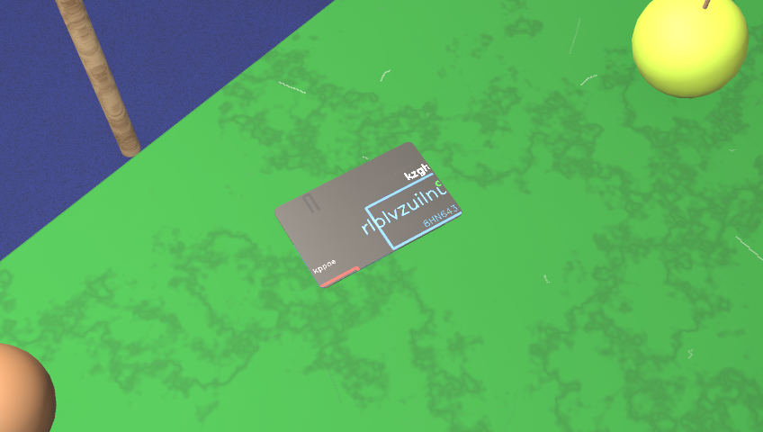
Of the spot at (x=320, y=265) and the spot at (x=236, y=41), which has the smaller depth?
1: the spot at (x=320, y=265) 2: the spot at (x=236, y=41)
1
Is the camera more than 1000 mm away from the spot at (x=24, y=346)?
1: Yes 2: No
2
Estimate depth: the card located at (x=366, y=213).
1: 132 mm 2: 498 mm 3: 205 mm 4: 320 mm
2
